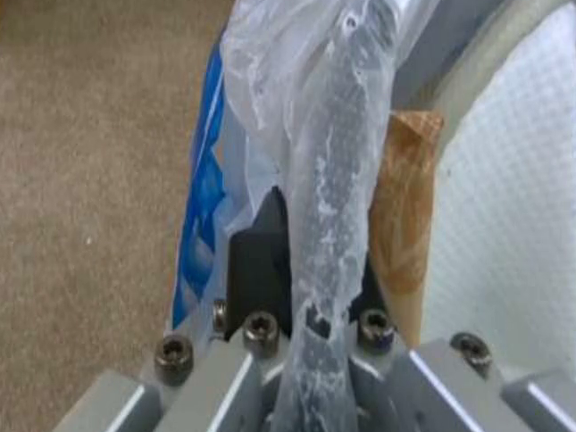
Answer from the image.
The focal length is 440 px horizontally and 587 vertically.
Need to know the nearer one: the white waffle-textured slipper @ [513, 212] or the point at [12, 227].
the white waffle-textured slipper @ [513, 212]
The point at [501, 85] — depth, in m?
0.140 m
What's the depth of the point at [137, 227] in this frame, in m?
0.452 m
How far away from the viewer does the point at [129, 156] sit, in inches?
19.4 in
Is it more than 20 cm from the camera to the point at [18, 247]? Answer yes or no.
yes
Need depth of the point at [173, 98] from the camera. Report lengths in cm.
56.0 cm
